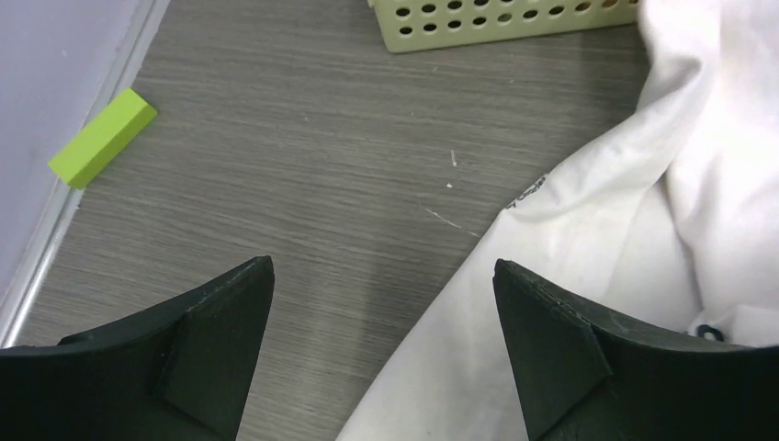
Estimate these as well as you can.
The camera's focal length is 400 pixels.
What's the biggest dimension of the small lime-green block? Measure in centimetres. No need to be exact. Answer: Roughly 7 cm.
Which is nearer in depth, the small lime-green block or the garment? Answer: The garment sits closer.
